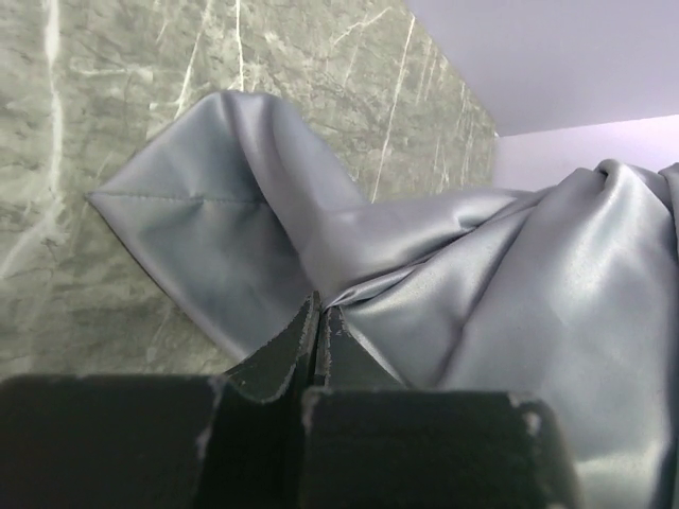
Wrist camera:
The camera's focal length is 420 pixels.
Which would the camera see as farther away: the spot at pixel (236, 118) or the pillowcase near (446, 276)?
spot at pixel (236, 118)
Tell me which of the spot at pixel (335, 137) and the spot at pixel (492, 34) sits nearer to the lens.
spot at pixel (335, 137)
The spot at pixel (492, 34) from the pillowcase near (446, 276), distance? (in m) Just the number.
0.402
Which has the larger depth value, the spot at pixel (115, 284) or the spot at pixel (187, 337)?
spot at pixel (187, 337)
